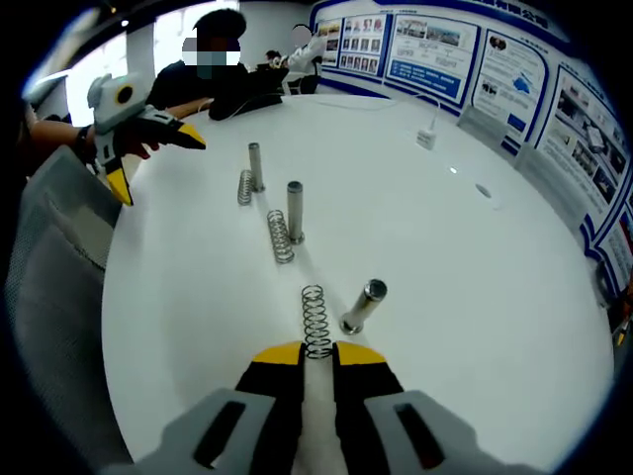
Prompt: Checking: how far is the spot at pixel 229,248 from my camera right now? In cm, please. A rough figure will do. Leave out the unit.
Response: 18

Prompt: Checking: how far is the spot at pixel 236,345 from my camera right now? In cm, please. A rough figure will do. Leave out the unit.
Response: 12

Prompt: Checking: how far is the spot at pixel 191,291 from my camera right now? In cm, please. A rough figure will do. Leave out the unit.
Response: 15

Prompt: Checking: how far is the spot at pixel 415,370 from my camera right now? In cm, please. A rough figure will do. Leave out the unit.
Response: 12

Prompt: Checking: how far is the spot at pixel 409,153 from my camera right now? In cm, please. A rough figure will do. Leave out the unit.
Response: 35

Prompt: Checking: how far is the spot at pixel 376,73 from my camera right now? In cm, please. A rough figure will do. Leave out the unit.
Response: 200

